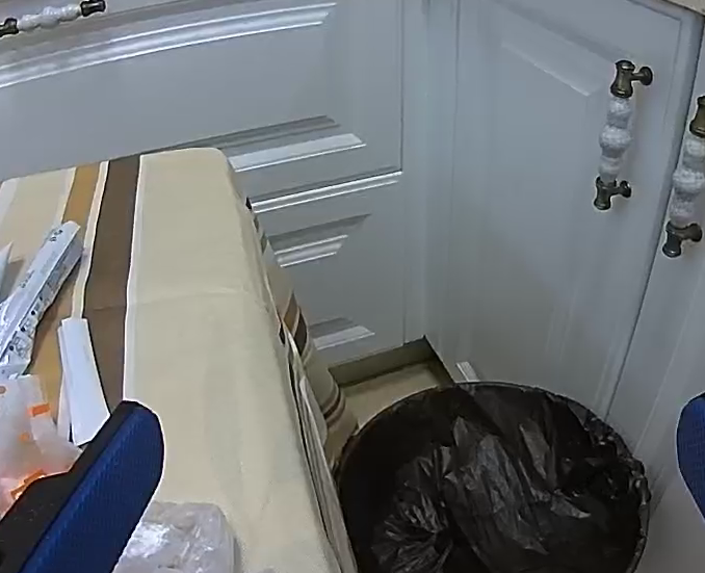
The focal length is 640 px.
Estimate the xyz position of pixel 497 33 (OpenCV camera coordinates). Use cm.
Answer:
(14.0, -24.7, 58.0)

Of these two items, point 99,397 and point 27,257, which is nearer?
point 99,397

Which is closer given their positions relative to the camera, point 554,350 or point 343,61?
point 554,350

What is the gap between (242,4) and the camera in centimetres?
62.9

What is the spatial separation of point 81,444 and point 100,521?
0.229 m

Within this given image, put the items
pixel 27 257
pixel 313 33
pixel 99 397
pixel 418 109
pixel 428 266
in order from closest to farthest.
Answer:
pixel 99 397, pixel 27 257, pixel 313 33, pixel 418 109, pixel 428 266

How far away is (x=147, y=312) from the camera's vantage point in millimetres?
372

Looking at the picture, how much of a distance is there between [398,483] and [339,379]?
1.452 feet

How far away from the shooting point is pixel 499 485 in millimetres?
590

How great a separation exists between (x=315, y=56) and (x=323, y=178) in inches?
6.31

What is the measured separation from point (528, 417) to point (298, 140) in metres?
0.413

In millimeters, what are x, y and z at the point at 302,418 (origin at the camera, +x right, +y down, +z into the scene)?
(-29, 74, 351)

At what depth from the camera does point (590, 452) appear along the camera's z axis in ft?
1.839

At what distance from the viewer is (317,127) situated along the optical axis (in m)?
0.749

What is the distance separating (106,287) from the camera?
1.287 feet

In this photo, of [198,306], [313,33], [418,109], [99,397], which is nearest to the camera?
[99,397]

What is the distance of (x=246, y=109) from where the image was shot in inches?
27.71

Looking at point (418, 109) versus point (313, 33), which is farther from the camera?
point (418, 109)

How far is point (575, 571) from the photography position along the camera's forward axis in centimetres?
49.4

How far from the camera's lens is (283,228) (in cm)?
81.8

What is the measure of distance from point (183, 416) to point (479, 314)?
0.553 meters

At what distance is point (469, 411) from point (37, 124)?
1.787 feet

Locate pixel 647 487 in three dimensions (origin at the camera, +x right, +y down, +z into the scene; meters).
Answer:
(0.253, 0.182, 0.500)
